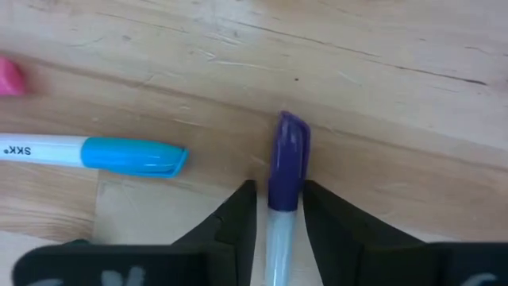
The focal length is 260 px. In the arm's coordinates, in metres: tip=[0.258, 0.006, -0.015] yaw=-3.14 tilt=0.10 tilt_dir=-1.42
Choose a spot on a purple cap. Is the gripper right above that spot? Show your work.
Purple cap: at (287, 155)
Where the gripper would land: (279, 188)
Offset right in the picture ≈ 0.002 m
Offset up in the picture ≈ 0.018 m
Picture right, in the arm's axes = (cos(yaw), sin(yaw)) = (cos(-3.14), sin(-3.14)) = (-1.000, -0.002)
Picture up, in the arm's axes = (-sin(yaw), cos(yaw)) = (0.002, -1.000)
Move = offset right × picture right + offset up × picture up = 0.002 × (-1.000, -0.002) + 0.018 × (0.002, -1.000) = (-0.002, -0.018) m
Goal = tip + move = (0.258, 0.006) + (-0.002, -0.018) = (0.256, -0.012) m
Length of the move = √((-0.002)² + (-0.018)²) = 0.018 m
Lined up (within 0.02 m)? 0.018 < 0.02, so yes
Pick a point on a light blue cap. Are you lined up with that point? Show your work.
Light blue cap: at (130, 153)
Where the gripper would land: (279, 188)
Offset right in the picture ≈ -0.057 m
Offset up in the picture ≈ 0.018 m
Picture right, in the arm's axes = (cos(yaw), sin(yaw)) = (cos(-3.14), sin(-3.14)) = (-1.000, -0.002)
Picture up, in the arm's axes = (-sin(yaw), cos(yaw)) = (0.002, -1.000)
Move = offset right × picture right + offset up × picture up = -0.057 × (-1.000, -0.002) + 0.018 × (0.002, -1.000) = (0.057, -0.018) m
Goal = tip + move = (0.258, 0.006) + (0.057, -0.018) = (0.315, -0.012) m
Length of the move = √(0.057² + (-0.018)²) = 0.060 m
Lined up (within 0.02 m)? 0.060 ≥ 0.02, so no
